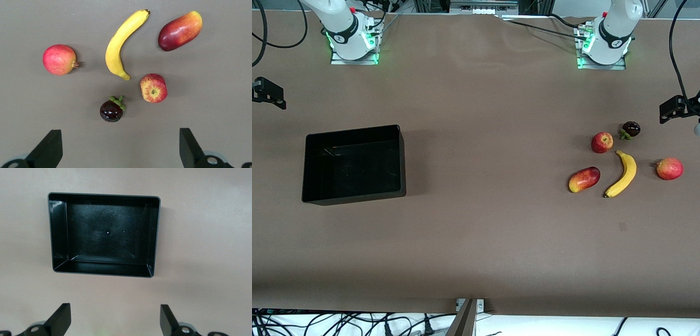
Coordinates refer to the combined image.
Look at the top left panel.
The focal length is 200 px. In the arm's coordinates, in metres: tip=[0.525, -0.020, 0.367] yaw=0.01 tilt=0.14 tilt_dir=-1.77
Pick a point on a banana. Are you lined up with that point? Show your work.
Banana: at (122, 41)
Spot straight below the gripper: (134, 49)
Gap right in the image: about -0.029 m
Gap up in the image: about 0.028 m
Image right, in the arm's axes = (cos(yaw), sin(yaw)) = (cos(0.01), sin(0.01)) = (1.000, 0.010)
Image up, in the arm's axes = (-sin(yaw), cos(yaw)) = (-0.010, 1.000)
Move = gap right * image right + gap up * image up = -0.029 * (1.000, 0.010) + 0.028 * (-0.010, 1.000) = (-0.029, 0.028) m
New position = tip + move = (0.525, -0.020) + (-0.029, 0.028) = (0.496, 0.008) m
Distance to move = sqrt((-0.029)^2 + 0.028^2) = 0.040 m
Lined up (within 0.02 m)? 0.040 >= 0.02, so no
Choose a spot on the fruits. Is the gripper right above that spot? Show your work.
Fruits: at (111, 111)
Spot straight below the gripper: (134, 49)
Gap right in the image: about -0.061 m
Gap up in the image: about -0.153 m
Image right, in the arm's axes = (cos(yaw), sin(yaw)) = (cos(0.01), sin(0.01)) = (1.000, 0.010)
Image up, in the arm's axes = (-sin(yaw), cos(yaw)) = (-0.010, 1.000)
Move = gap right * image right + gap up * image up = -0.061 * (1.000, 0.010) + (-0.153) * (-0.010, 1.000) = (-0.059, -0.154) m
New position = tip + move = (0.525, -0.020) + (-0.059, -0.154) = (0.466, -0.174) m
Distance to move = sqrt((-0.059)^2 + (-0.154)^2) = 0.165 m
Lined up (within 0.02 m)? 0.165 >= 0.02, so no
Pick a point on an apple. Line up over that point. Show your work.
Apple: at (153, 88)
Spot straight below the gripper: (134, 49)
Gap right in the image: about 0.047 m
Gap up in the image: about -0.085 m
Image right, in the arm's axes = (cos(yaw), sin(yaw)) = (cos(0.01), sin(0.01)) = (1.000, 0.010)
Image up, in the arm's axes = (-sin(yaw), cos(yaw)) = (-0.010, 1.000)
Move = gap right * image right + gap up * image up = 0.047 * (1.000, 0.010) + (-0.085) * (-0.010, 1.000) = (0.048, -0.085) m
New position = tip + move = (0.525, -0.020) + (0.048, -0.085) = (0.573, -0.105) m
Distance to move = sqrt(0.048^2 + (-0.085)^2) = 0.098 m
Lined up already (within 0.02 m)? 0.098 >= 0.02, so no
